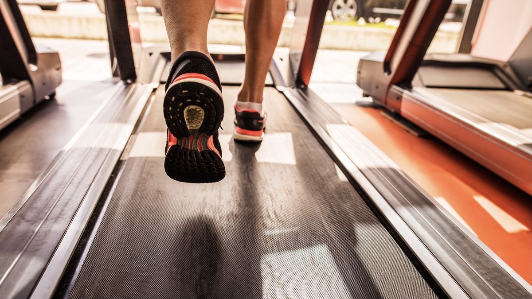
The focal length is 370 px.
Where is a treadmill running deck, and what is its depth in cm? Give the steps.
Pixel: (241, 224)
Edge pixels: (103, 219), (388, 232)
Apparent size = √((388 − 103)² + (232 − 219)²) = 285 px
Physical size ≈ 52.6 cm
Depth = focal length × physical size ÷ apparent size = 370 × 52.6 ÷ 285 = 68.3 cm
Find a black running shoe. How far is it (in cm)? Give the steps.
Pixel: (193, 120)
Edge pixels: (192, 51), (195, 182)
Apparent size = √((195 − 192)² + (182 − 51)²) = 131 px
Physical size ≈ 21.3 cm
Depth = focal length × physical size ÷ apparent size = 370 × 21.3 ÷ 131 = 60.2 cm
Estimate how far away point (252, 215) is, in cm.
73.8
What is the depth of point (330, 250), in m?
0.662
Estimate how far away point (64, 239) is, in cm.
62.6
